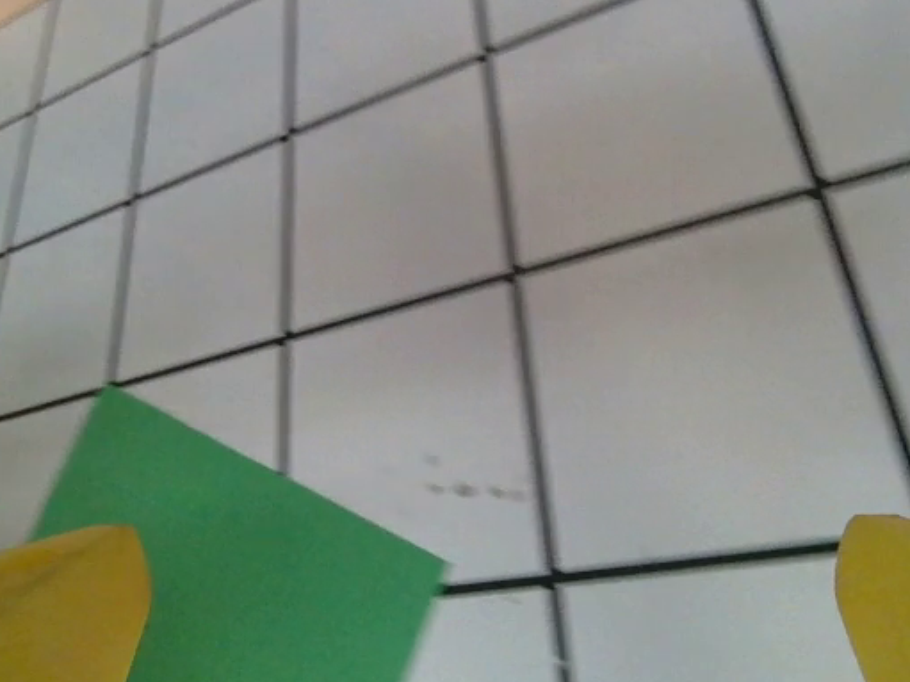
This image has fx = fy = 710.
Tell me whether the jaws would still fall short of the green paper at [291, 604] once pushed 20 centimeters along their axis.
no
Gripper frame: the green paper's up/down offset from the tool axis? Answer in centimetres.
13.0 centimeters down
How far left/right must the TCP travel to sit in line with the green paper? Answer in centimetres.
6.5 centimeters to the left
